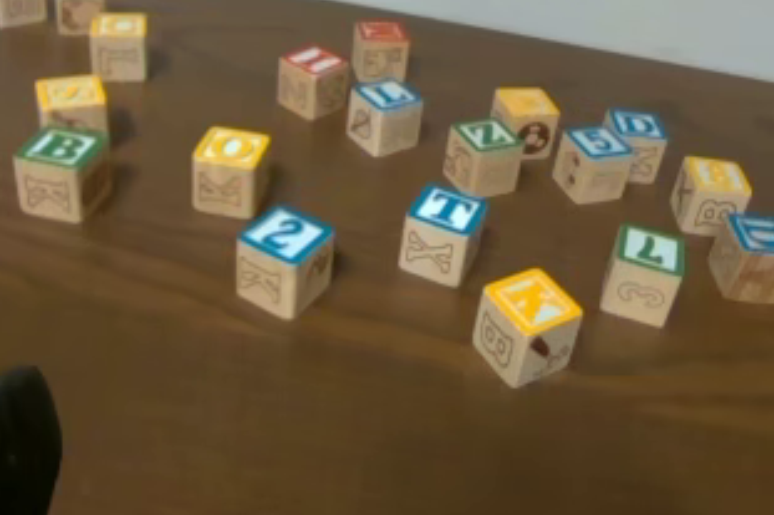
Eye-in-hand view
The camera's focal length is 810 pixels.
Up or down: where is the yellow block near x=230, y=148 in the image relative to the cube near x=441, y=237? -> up
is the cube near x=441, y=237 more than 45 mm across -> no
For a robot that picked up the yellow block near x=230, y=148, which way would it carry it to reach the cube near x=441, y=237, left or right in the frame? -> right
